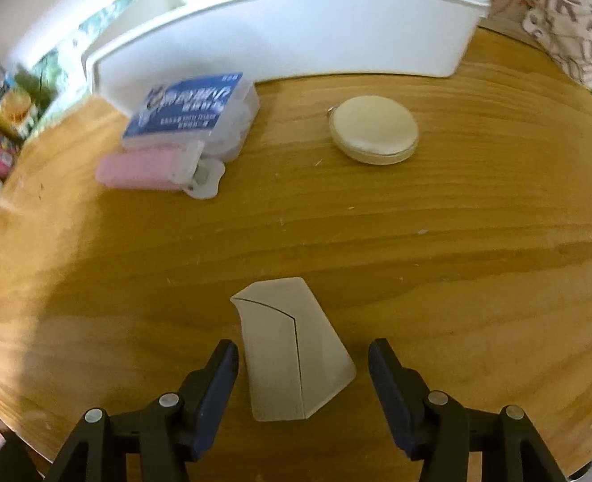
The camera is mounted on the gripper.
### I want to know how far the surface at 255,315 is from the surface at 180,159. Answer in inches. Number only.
3.8

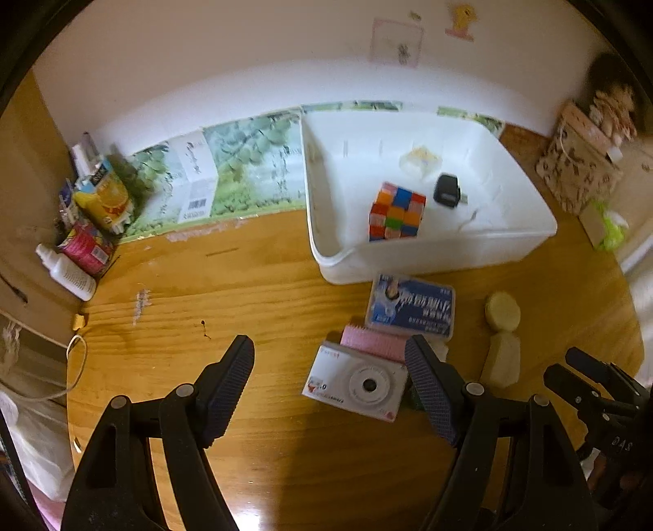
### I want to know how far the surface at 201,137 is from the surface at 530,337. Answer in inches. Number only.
21.4

